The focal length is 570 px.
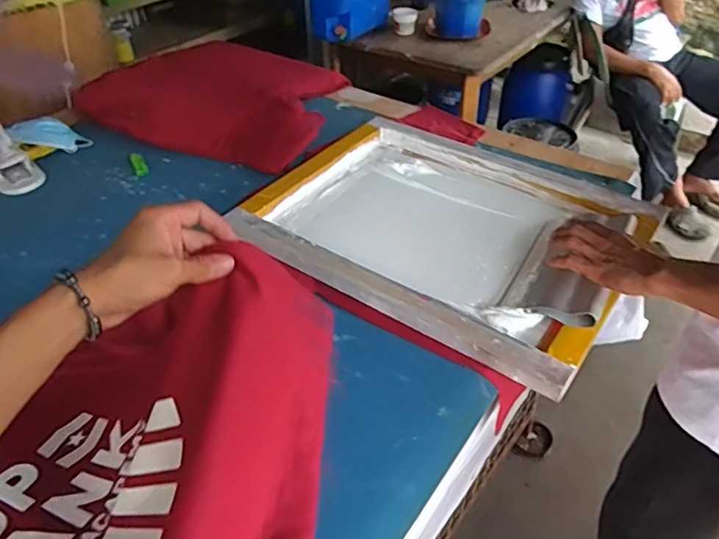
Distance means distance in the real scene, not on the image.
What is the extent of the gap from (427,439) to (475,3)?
182.1 centimetres

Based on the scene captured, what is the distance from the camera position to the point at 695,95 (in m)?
2.299

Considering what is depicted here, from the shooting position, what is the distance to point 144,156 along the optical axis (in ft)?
3.859

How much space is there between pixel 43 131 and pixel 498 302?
3.217 feet

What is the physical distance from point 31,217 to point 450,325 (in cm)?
84.9

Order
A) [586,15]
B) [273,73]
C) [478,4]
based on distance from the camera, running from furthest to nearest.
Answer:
1. [586,15]
2. [478,4]
3. [273,73]

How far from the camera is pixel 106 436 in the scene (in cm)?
66.2

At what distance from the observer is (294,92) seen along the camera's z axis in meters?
1.335

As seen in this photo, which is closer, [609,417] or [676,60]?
[609,417]

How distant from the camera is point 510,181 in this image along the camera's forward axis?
1.077m

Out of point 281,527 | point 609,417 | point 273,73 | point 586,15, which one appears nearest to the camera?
point 281,527

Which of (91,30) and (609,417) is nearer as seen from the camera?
(91,30)

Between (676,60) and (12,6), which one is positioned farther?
(676,60)

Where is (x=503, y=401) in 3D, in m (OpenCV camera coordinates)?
(0.208, 0.191, 0.832)

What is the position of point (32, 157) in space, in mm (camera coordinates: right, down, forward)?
(-662, -227, 1163)

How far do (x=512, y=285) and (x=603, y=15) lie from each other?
1880 mm

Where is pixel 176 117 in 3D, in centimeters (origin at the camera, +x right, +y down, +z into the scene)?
(-39.1, -32.6, 122.6)

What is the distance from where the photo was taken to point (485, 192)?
3.535 feet

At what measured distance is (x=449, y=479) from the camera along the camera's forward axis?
2.613 feet

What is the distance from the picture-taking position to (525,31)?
7.144ft

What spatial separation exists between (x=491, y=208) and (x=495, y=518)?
83.7 cm

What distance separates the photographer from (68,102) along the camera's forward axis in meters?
1.359

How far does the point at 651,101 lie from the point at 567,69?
0.442 m
